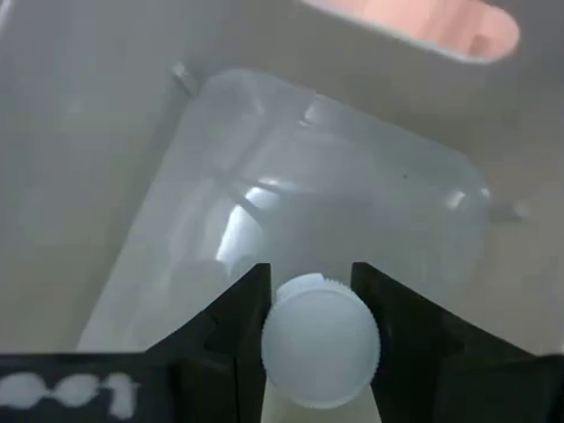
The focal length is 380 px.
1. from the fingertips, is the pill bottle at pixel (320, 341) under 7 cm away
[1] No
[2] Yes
2
